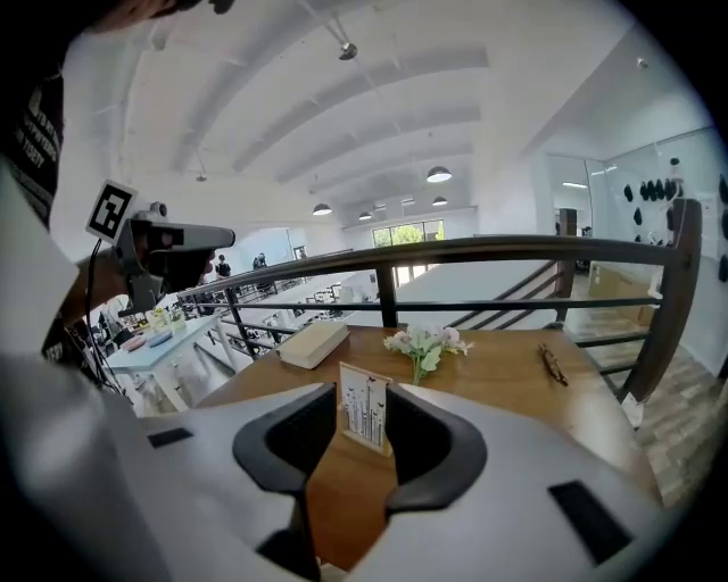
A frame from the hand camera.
How far from the surface at (383, 338) is the surface at (498, 351)? -> Approx. 13.5 inches
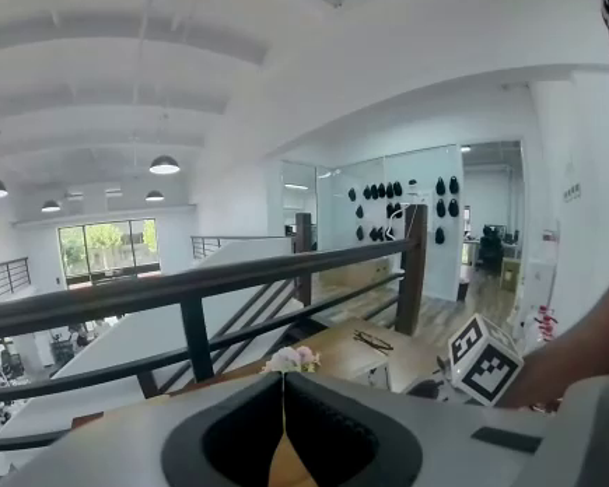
How far from the surface at (433, 245) is the surface at (242, 108)? -> Approx. 152.5 inches
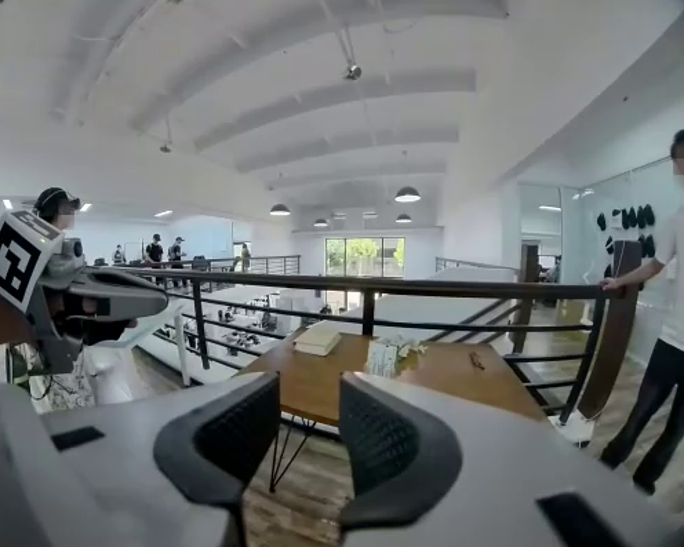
How far from the surface at (352, 127) is the surface at (350, 93)? -> Approx. 40.9 inches
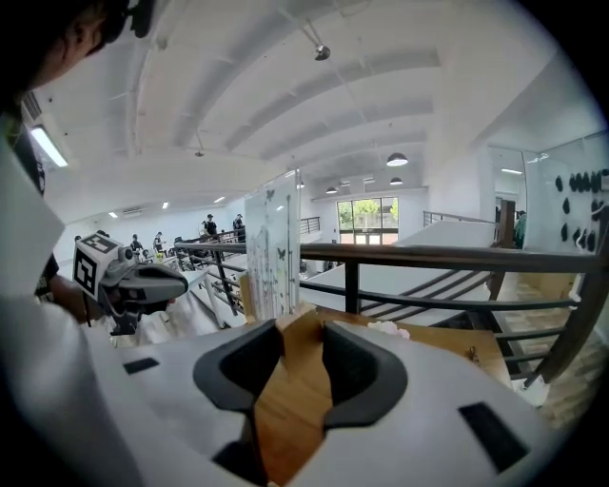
How far from the surface at (431, 232) is the surface at (251, 141)? -> Approx. 193.4 inches
